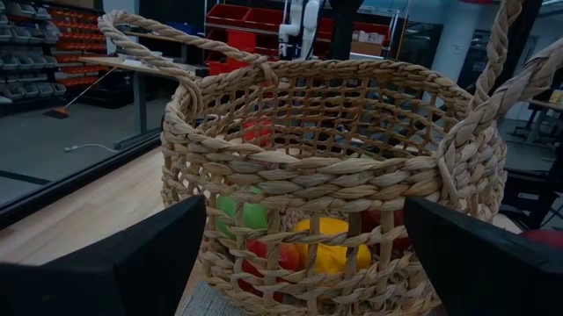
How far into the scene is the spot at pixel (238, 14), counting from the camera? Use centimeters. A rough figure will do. Approx. 487 centimeters
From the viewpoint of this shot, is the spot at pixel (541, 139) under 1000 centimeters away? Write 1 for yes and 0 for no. 1
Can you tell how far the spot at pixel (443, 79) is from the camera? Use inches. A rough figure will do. Approx. 12 inches
